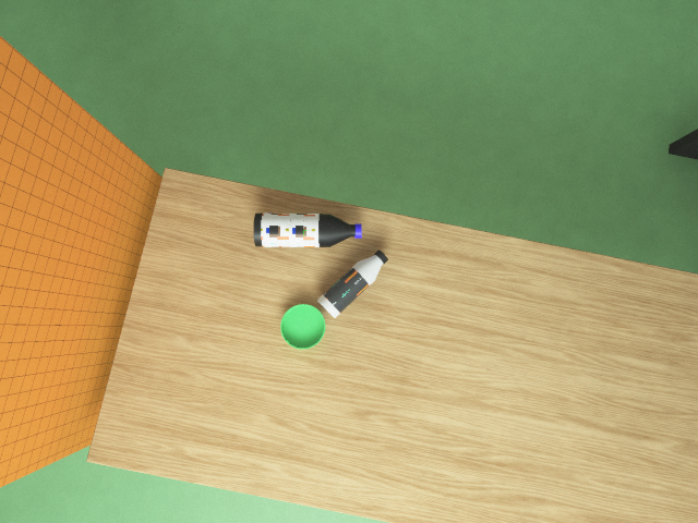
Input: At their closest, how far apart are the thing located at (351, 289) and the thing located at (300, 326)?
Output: 12 mm
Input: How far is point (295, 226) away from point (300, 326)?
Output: 208 mm
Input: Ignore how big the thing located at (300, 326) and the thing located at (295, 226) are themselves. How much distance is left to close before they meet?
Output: 117 mm
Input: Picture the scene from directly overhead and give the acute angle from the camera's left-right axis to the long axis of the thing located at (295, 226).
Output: 0°
